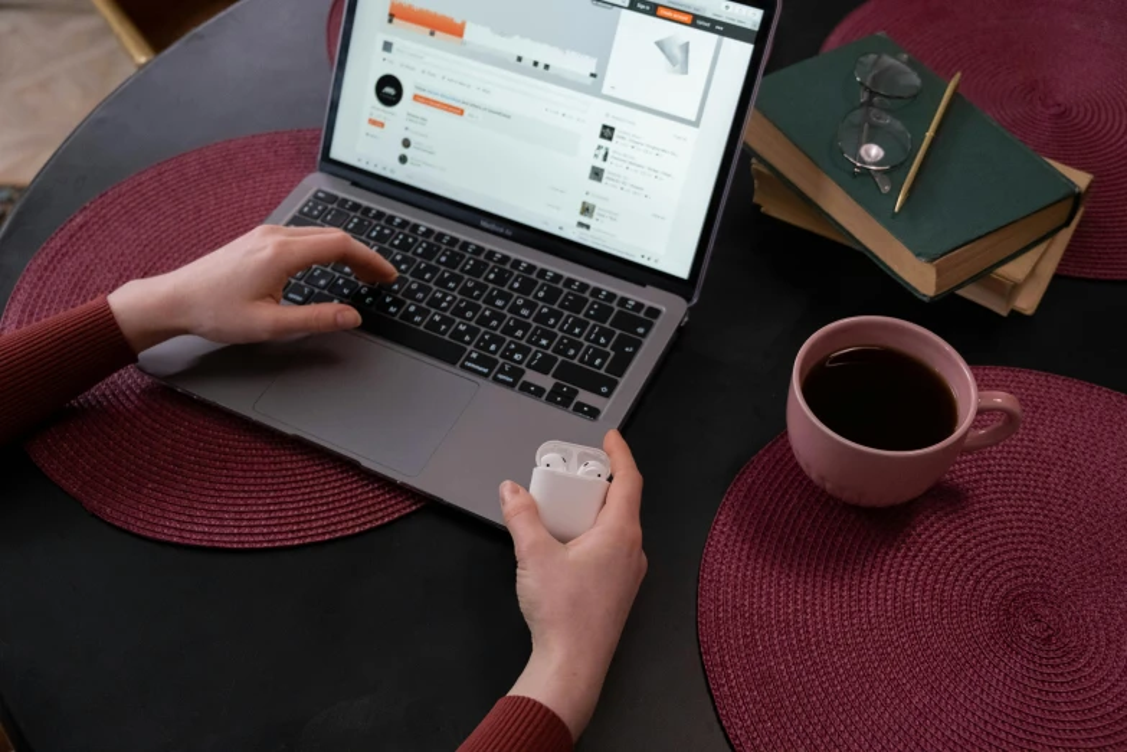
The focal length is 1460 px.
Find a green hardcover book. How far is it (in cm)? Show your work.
Pixel: (949, 185)
Opposite edges: (756, 101), (1044, 239)
Size in pixels = sqrt((1044 - 756)^2 + (239 - 101)^2) = 319 px
True size: about 21.6 cm
Distance from the camera = focal length * true size / size in pixels = 1460 * 21.6 / 319 = 98.9 cm
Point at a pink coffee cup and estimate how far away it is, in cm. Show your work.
Pixel: (890, 466)
Opposite edges: (789, 434), (1016, 399)
Size in pixels = sqrt((1016 - 789)^2 + (434 - 399)^2) = 230 px
True size: about 13.6 cm
Distance from the camera = focal length * true size / size in pixels = 1460 * 13.6 / 230 = 86.3 cm
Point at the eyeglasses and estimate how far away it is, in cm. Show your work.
Pixel: (877, 120)
Opposite edges: (877, 186), (888, 55)
Size in pixels = sqrt((888 - 877)^2 + (186 - 55)^2) = 131 px
True size: about 9.2 cm
Distance from the camera = focal length * true size / size in pixels = 1460 * 9.2 / 131 = 102.5 cm
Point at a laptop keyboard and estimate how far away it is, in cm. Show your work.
Pixel: (480, 309)
Opposite edges: (287, 222), (629, 363)
Size in pixels = sqrt((629 - 287)^2 + (363 - 222)^2) = 370 px
True size: about 25.1 cm
Distance from the camera = focal length * true size / size in pixels = 1460 * 25.1 / 370 = 99.0 cm
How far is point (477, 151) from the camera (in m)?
1.016
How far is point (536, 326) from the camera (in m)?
0.976
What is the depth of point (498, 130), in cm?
100.4
